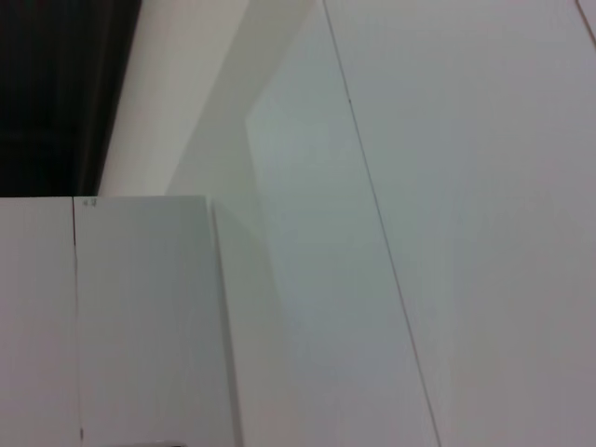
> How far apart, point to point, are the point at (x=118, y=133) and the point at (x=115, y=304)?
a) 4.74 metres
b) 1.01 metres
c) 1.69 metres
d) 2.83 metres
c
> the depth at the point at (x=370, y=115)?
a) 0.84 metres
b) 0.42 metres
a
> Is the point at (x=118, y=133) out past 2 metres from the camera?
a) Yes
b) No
a
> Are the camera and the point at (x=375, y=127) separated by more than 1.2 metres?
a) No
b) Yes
a
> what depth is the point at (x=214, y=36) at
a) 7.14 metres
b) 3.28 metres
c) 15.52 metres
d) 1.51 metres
d
